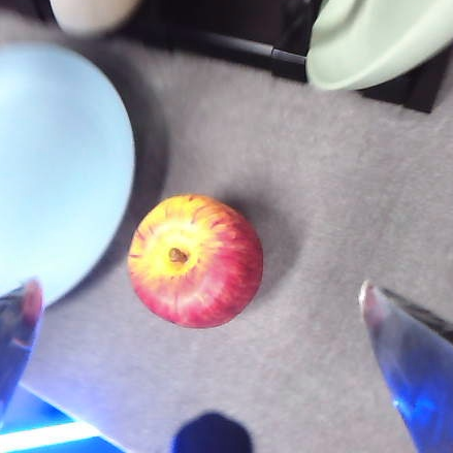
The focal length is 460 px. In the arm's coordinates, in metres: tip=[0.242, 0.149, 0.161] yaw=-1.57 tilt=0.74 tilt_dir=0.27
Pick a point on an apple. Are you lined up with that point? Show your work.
Apple: pixel (194, 261)
Spot straight below the gripper: (263, 331)
Gap right in the image ~ -0.025 m
Gap up in the image ~ 0.028 m
Image right, in the arm's axes = (cos(yaw), sin(yaw)) = (cos(-1.57), sin(-1.57)) = (0.001, -1.000)
Image up, in the arm's axes = (-sin(yaw), cos(yaw)) = (1.000, 0.001)
Move = gap right * image right + gap up * image up = -0.025 * (0.001, -1.000) + 0.028 * (1.000, 0.001) = (0.028, 0.025) m
Goal = tip + move = (0.242, 0.149) + (0.028, 0.025) = (0.270, 0.174) m
Distance to move = sqrt(0.028**2 + 0.025**2) = 0.038 m
Lined up (within 0.02 m)? 0.038 >= 0.02, so no
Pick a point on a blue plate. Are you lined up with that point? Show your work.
Blue plate: pixel (1, 175)
Spot straight below the gripper: (263, 331)
Gap right in the image ~ -0.187 m
Gap up in the image ~ 0.110 m
Image right, in the arm's axes = (cos(yaw), sin(yaw)) = (cos(-1.57), sin(-1.57)) = (0.001, -1.000)
Image up, in the arm's axes = (-sin(yaw), cos(yaw)) = (1.000, 0.001)
Move = gap right * image right + gap up * image up = -0.187 * (0.001, -1.000) + 0.110 * (1.000, 0.001) = (0.110, 0.187) m
Goal = tip + move = (0.242, 0.149) + (0.110, 0.187) = (0.352, 0.336) m
Distance to move = sqrt(0.110**2 + 0.187**2) = 0.217 m
Lined up (within 0.02 m)? 0.217 >= 0.02, so no
